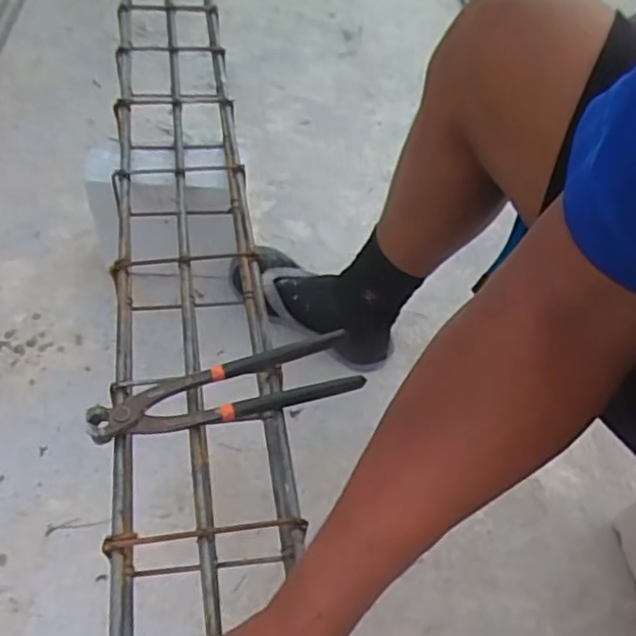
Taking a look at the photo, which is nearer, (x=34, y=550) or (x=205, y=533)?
(x=205, y=533)

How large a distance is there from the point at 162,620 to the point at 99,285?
486 mm

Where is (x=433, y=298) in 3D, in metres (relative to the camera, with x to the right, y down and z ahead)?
(0.176, -0.030, 0.978)

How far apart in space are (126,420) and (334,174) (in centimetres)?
76.4

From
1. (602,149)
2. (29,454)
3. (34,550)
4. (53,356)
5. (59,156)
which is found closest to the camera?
(602,149)

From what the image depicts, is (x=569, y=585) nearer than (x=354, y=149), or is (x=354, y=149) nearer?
(x=569, y=585)

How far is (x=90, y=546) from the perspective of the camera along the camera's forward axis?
69.1cm

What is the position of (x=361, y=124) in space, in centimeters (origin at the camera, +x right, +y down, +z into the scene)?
(8.6, -38.2, 127.6)

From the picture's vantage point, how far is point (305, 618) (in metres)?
0.329

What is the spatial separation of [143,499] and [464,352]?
0.534m

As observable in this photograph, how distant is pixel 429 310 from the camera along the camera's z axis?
0.962m

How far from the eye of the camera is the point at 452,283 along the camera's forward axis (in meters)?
0.992

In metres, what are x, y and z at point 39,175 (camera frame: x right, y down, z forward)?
(-0.481, -0.245, 1.100)

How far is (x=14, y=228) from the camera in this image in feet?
3.239

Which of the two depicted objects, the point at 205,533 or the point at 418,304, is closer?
the point at 205,533

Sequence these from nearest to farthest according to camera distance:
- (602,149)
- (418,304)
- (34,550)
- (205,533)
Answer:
(602,149) < (205,533) < (34,550) < (418,304)

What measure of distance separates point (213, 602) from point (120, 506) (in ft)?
0.332

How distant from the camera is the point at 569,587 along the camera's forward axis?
722 mm

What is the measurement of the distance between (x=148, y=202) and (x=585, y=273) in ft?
2.109

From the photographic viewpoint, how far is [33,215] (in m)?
1.010

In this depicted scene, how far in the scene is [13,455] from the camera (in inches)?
29.67

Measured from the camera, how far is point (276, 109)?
1.258 metres

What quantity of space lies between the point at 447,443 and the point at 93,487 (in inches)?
21.99
